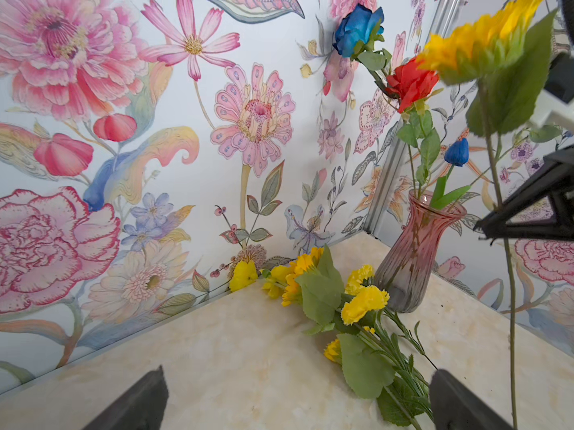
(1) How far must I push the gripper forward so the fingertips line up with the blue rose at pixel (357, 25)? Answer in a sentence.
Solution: Along the gripper's pointing direction, the blue rose at pixel (357, 25) lies ahead of the fingertips by 41.0 cm.
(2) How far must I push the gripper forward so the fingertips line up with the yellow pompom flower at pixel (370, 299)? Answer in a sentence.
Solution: Along the gripper's pointing direction, the yellow pompom flower at pixel (370, 299) lies ahead of the fingertips by 22.2 cm.
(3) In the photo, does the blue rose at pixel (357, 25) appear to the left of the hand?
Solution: No.
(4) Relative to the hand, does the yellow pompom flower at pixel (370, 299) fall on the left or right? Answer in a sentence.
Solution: In this image, the yellow pompom flower at pixel (370, 299) sits on the gripper's right.
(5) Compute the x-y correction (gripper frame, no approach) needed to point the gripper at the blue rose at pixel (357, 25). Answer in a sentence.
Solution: The sideways and vertical offset from the gripper's axis to the blue rose at pixel (357, 25) is 8.4 cm right and 16.4 cm up.
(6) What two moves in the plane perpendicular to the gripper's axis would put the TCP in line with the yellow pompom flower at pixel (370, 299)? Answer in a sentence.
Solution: To line the gripper up with the yellow pompom flower at pixel (370, 299) in its own frame, it should move 9.6 cm right and 14.7 cm down.
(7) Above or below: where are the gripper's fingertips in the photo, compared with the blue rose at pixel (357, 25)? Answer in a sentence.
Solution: The gripper's fingertips appear below the blue rose at pixel (357, 25) in the photo.
